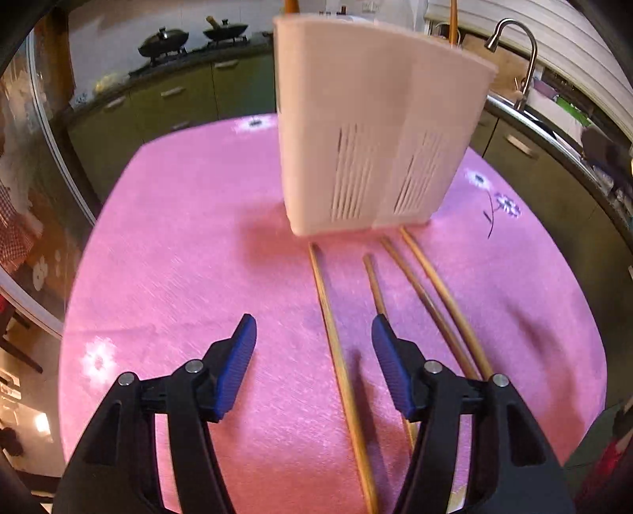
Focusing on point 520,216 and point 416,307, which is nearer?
point 416,307

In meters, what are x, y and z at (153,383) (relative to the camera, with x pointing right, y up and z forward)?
(-0.059, -0.046, 0.067)

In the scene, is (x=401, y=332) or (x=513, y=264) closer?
(x=401, y=332)

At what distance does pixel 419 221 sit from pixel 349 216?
0.234 feet

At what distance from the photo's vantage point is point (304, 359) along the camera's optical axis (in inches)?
5.53

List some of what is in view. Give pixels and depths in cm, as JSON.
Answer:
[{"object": "pink tablecloth", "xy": [178, 257], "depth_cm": 18.0}]

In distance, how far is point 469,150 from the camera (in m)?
0.346

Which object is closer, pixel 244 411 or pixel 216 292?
pixel 244 411

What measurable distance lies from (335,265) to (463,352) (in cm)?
11.8

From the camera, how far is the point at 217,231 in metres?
0.199

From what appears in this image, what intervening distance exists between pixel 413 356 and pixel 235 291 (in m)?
0.126

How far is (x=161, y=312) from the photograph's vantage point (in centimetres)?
15.1

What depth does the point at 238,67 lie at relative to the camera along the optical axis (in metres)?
1.033

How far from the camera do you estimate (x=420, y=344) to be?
0.482 ft

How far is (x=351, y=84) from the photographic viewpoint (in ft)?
0.326

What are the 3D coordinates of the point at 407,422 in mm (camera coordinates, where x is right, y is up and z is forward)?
(56, -98, 114)

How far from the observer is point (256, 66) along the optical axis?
3.584 ft

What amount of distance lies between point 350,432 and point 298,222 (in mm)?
149
